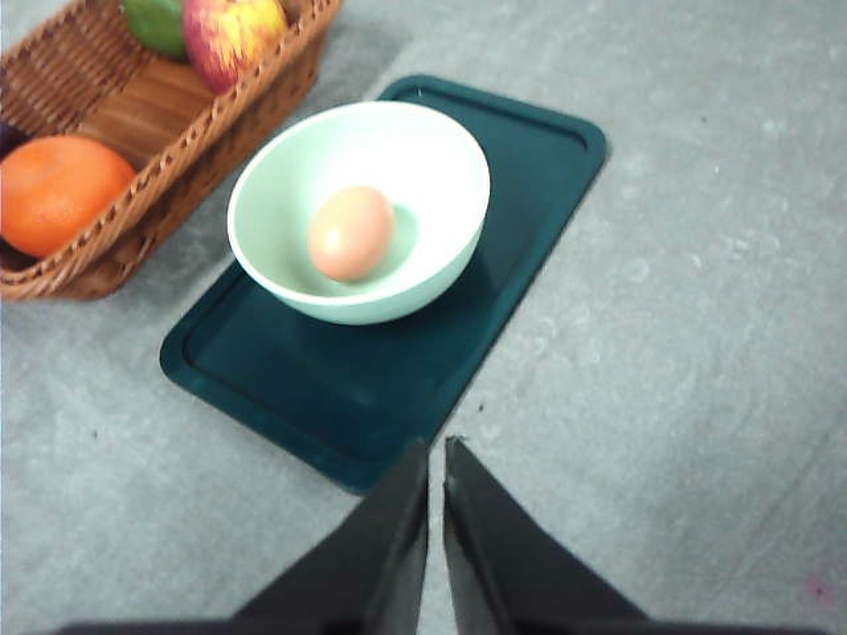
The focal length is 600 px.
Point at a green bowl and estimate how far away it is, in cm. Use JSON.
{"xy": [406, 151], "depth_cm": 33.8}
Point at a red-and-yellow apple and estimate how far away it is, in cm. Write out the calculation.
Position in the image: (230, 33)
Edge pixels: (187, 46), (269, 46)
Span in pixels = 269 - 187 = 82 px
Real span ≈ 5.2 cm
Depth = focal length * real span / span in pixels = 600 * 5.2 / 82 = 38.0 cm
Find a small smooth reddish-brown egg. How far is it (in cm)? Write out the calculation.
Position in the image: (351, 230)
Edge pixels: (316, 267), (386, 198)
Span in pixels = sqrt((386 - 316)^2 + (267 - 198)^2) = 98 px
Real span ≈ 5.5 cm
Depth = focal length * real span / span in pixels = 600 * 5.5 / 98 = 33.7 cm
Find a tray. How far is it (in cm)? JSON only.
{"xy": [342, 396], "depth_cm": 31.1}
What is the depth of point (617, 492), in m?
0.273
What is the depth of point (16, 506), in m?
0.305
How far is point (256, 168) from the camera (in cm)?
31.7
